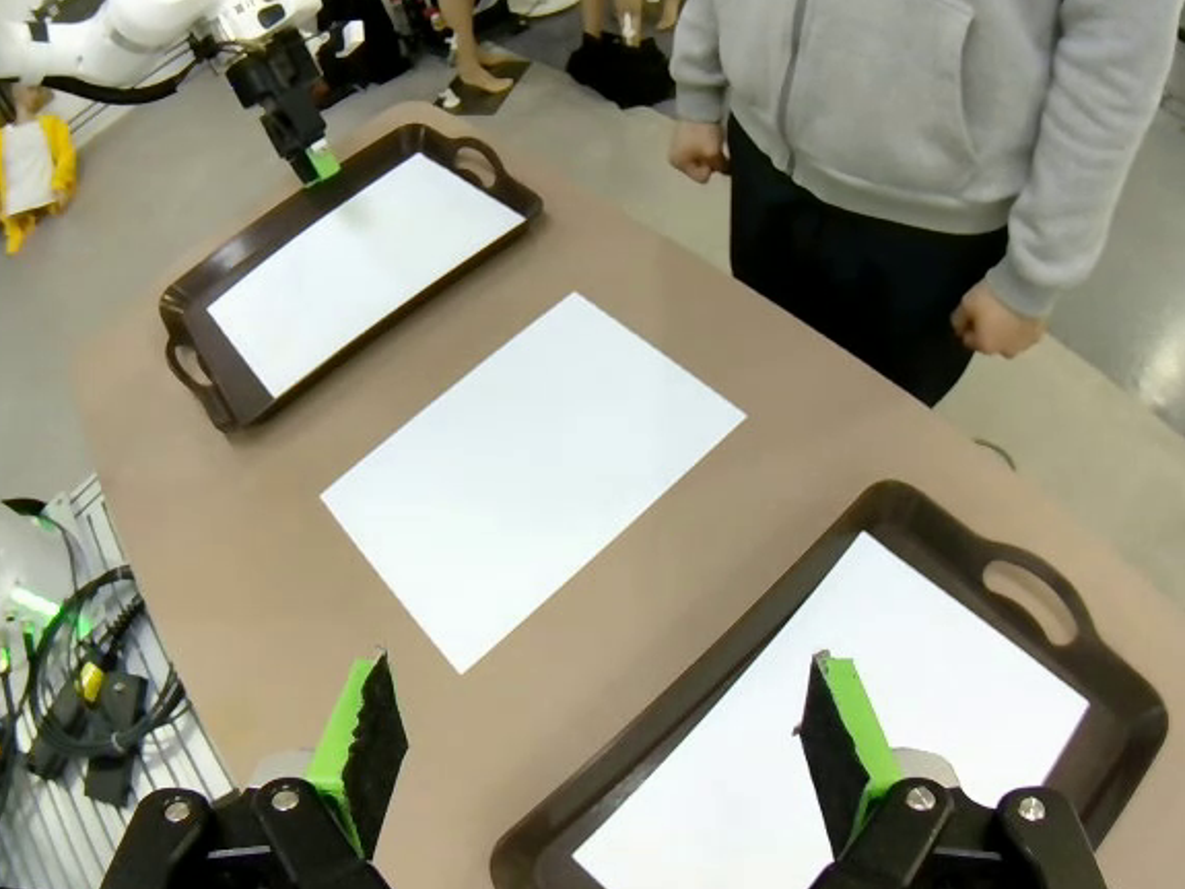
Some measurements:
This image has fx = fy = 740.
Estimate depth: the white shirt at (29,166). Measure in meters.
2.714 m.
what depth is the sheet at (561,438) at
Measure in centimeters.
59.6 cm.
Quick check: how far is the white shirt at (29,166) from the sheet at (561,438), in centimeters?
380.7 cm.
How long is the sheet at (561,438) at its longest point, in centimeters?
29.3 cm.
